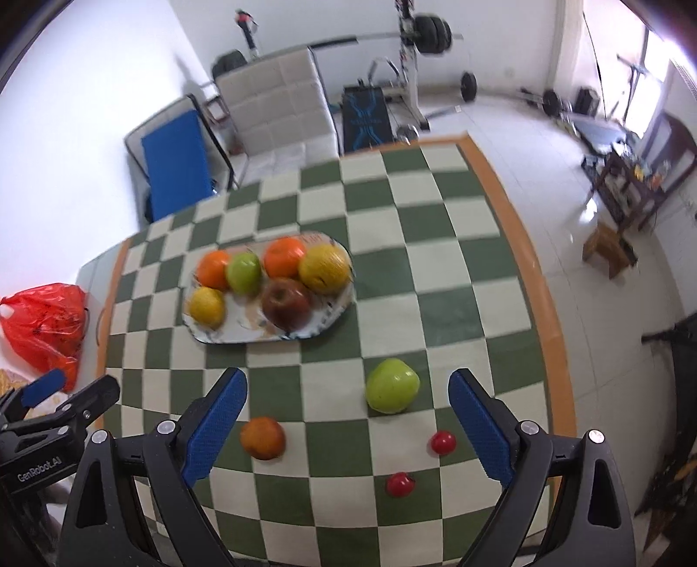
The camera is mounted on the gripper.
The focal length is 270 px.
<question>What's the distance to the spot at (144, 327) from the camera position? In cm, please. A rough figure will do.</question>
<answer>41</answer>
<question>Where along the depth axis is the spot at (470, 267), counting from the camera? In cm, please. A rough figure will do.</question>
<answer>34</answer>
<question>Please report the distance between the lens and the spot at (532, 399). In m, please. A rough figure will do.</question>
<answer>0.26</answer>
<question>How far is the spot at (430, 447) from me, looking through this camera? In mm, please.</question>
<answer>269</answer>
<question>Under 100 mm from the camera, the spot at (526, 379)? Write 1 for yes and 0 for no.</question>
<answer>0</answer>
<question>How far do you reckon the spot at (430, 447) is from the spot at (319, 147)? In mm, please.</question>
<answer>1038</answer>
